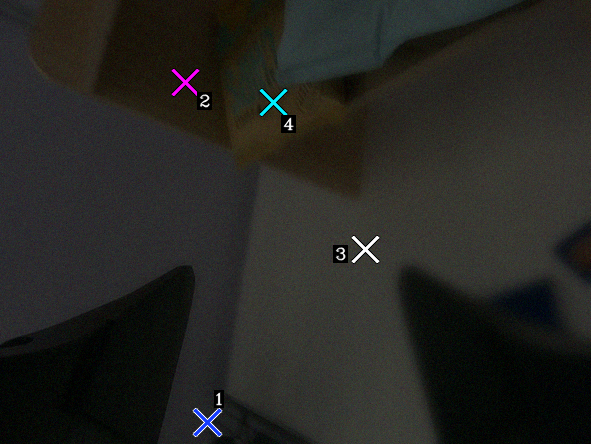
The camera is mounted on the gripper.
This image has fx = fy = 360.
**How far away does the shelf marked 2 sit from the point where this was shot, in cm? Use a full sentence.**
Seen from the camera, the shelf marked 2 lies at a depth of 45.2 centimeters.

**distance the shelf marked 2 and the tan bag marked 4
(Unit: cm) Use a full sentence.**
The estimated distance from the tan bag marked 4 to the shelf marked 2 is 14.7 centimeters.

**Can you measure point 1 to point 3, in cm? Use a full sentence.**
Point 3 lies at a distance from point 1 of about 59.6 centimeters.

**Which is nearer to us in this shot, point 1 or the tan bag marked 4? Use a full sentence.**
In the comparison between point 1 and the tan bag marked 4, the closer to the camera is the tan bag marked 4.

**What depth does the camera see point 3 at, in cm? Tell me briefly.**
The distance from the camera to point 3 is 57.6 centimeters.

